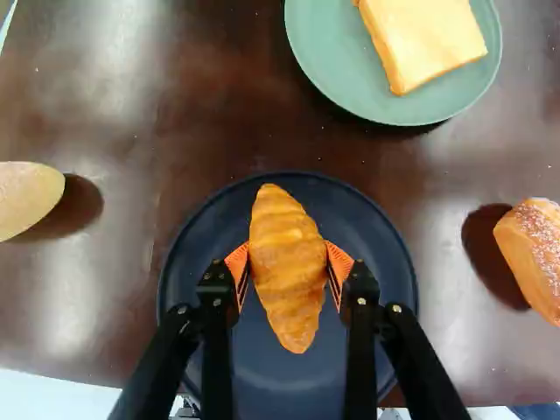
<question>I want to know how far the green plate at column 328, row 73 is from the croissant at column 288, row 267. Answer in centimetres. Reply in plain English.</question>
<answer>The segment joining the green plate at column 328, row 73 and the croissant at column 288, row 267 has a length of 21.8 cm.</answer>
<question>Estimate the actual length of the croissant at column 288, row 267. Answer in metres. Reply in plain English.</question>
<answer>The longest side of the croissant at column 288, row 267 is approximately 0.131 m.</answer>
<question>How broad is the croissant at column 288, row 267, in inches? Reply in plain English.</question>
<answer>The span of the croissant at column 288, row 267 from edge to edge is 2.3 in.</answer>
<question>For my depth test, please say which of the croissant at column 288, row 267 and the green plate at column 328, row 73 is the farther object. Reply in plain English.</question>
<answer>Of the croissant at column 288, row 267 and the green plate at column 328, row 73, the one farther from the camera is the green plate.</answer>
